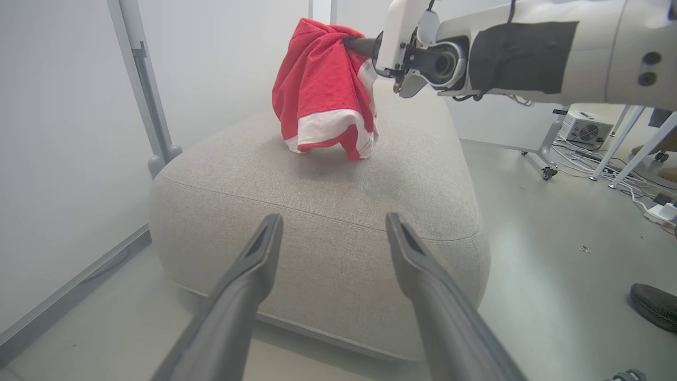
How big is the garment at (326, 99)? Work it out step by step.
Actual span ≈ 16.0 cm
Edges: (320, 146), (337, 25)
Span in pixels = √((337 - 320)² + (146 - 25)²) = 122 px
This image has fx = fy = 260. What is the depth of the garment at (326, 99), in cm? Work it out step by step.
Distance from the camera = focal length · actual span / span in pixels = 260 · 16.0 / 122 = 34.1 cm
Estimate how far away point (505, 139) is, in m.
1.55
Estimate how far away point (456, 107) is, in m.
1.55
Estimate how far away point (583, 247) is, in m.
0.88
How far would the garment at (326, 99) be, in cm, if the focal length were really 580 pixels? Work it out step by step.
Distance from the camera = focal length · actual span / span in pixels = 580 · 16.0 / 122 = 76.1 cm
